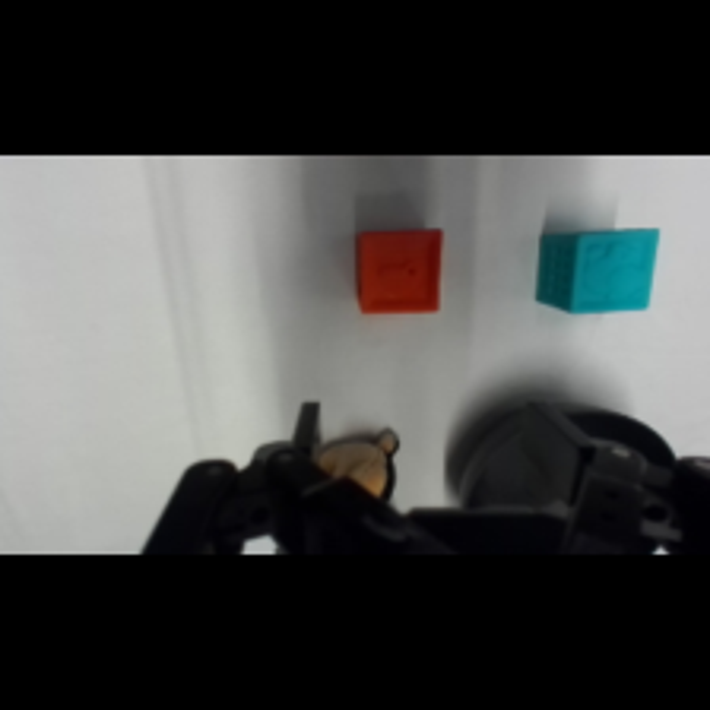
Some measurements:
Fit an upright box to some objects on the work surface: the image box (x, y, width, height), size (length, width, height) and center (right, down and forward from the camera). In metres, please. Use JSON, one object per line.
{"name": "teal cube block", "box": [536, 228, 123, 86], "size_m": [0.062, 0.055, 0.050], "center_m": [0.179, -0.064, 0.292]}

